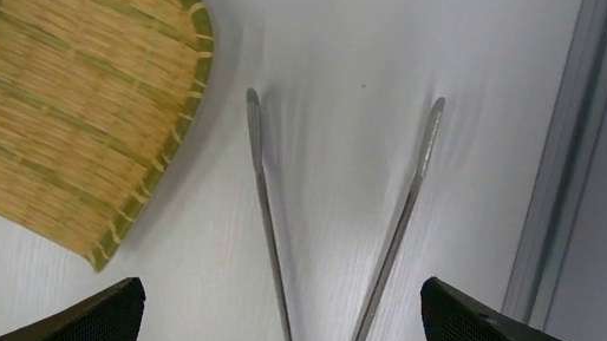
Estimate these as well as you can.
Prompt: What's the spacing between the jaw tips and the metal frame post at [574, 150]?
(A) 27 centimetres
(B) 6 centimetres
(C) 13 centimetres
(D) 3 centimetres
Response: A

